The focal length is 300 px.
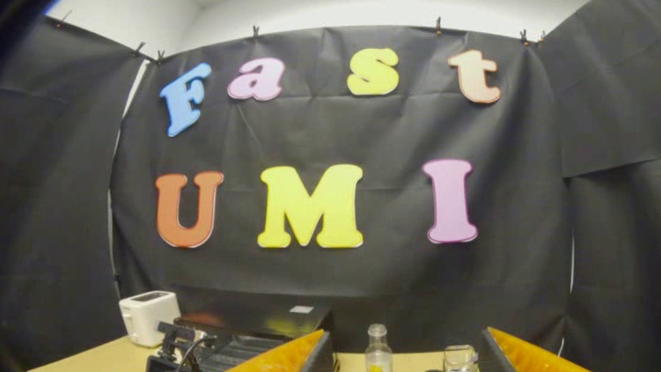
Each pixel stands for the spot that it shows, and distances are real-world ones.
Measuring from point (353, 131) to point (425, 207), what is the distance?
1.277 feet

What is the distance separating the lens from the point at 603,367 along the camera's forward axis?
1.312 feet

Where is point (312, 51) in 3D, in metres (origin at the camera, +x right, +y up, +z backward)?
(-0.109, 0.642, -1.129)

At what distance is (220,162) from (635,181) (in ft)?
4.371

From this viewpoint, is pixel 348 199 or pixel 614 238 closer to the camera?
pixel 614 238

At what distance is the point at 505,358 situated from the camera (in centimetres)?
8.6

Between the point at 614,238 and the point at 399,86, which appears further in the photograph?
the point at 399,86

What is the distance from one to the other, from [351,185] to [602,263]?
0.846m

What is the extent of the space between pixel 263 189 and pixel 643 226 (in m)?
1.164

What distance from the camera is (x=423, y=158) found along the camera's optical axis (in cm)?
93.7

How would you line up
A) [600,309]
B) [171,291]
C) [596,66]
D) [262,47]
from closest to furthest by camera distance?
[600,309] → [596,66] → [171,291] → [262,47]

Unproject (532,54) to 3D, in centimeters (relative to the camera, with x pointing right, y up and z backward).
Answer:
(83.7, 71.8, -97.5)

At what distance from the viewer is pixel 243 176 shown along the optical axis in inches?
40.63

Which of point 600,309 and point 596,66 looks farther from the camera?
point 596,66

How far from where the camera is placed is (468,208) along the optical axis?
86.0cm

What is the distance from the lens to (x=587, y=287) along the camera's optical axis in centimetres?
59.0

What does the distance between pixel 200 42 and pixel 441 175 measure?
1.446 m

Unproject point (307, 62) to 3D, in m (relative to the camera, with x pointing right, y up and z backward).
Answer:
(-0.123, 0.573, -1.117)

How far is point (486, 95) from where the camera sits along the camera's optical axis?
94.5cm

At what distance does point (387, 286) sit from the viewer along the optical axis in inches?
33.83

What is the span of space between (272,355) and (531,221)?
37.83 inches

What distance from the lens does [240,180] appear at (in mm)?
1030

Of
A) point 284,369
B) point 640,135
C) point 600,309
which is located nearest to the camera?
point 284,369
